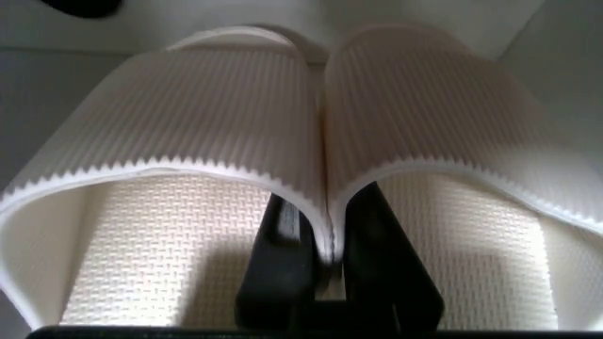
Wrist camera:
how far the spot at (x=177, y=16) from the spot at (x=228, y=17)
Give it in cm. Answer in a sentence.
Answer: The distance of the spot at (x=177, y=16) from the spot at (x=228, y=17) is about 3.7 cm.
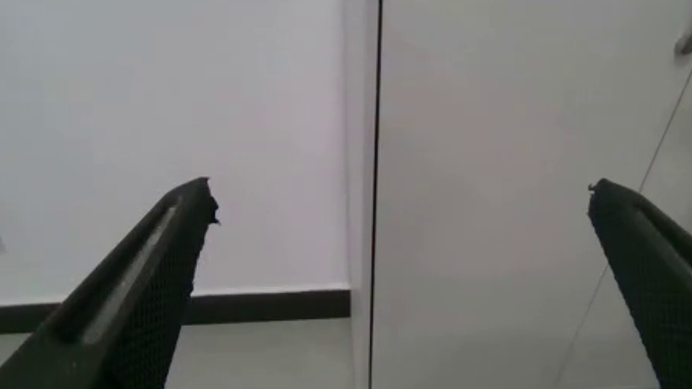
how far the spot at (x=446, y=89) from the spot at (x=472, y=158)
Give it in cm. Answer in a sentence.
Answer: The distance of the spot at (x=446, y=89) from the spot at (x=472, y=158) is about 6.2 cm.
